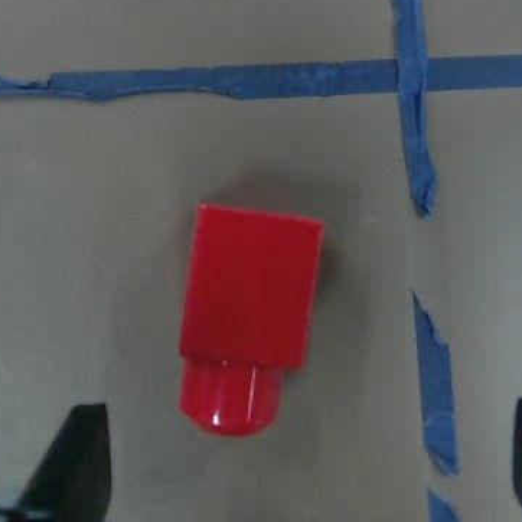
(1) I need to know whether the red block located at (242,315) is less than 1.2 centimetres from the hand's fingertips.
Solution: no
